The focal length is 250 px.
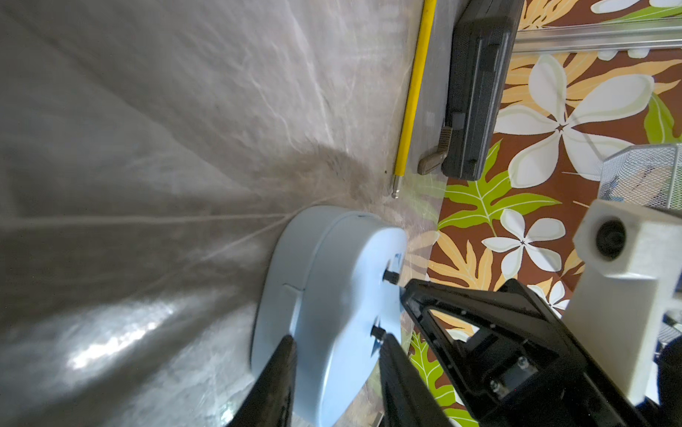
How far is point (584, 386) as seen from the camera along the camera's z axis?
13.0 centimetres

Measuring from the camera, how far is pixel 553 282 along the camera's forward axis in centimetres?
53.5

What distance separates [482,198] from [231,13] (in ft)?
2.089

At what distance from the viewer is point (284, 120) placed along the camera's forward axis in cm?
9.9

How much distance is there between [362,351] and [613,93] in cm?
68.3

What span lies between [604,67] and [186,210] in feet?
2.433

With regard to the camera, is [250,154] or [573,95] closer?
[250,154]

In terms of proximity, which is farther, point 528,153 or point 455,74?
point 528,153

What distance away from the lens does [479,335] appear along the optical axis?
0.545 feet

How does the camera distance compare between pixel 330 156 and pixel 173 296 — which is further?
pixel 330 156

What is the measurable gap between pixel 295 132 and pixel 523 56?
2.208 feet

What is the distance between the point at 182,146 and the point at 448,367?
0.176 meters

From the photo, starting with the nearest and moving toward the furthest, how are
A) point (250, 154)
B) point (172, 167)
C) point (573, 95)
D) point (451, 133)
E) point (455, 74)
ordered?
point (172, 167) < point (250, 154) < point (455, 74) < point (451, 133) < point (573, 95)

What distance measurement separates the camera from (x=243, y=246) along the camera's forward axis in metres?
0.096

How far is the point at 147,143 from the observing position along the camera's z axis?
61 millimetres

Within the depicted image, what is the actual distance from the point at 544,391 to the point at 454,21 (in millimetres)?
352

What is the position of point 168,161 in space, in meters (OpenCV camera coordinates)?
(-0.047, -0.013, 0.067)

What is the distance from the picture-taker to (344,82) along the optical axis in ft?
0.425

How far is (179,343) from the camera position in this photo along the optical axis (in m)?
0.082

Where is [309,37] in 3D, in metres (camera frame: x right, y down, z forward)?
(-0.013, -0.068, 0.101)

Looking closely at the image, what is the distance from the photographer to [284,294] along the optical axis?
10.2 centimetres

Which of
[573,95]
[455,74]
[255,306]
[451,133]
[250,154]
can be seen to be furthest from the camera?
[573,95]

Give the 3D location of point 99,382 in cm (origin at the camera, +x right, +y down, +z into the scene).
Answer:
(-6.3, 4.1, 6.5)
